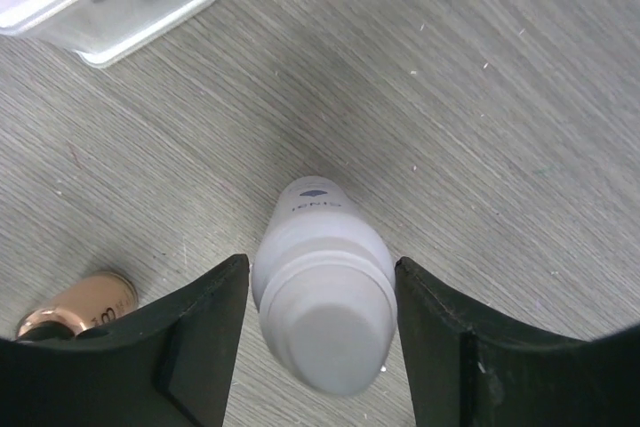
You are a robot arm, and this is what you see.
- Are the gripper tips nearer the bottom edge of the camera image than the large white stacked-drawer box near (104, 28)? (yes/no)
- yes
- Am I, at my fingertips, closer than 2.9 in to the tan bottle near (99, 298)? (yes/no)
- no
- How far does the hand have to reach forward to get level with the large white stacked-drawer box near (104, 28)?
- 119 mm
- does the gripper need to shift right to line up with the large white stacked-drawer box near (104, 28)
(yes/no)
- no
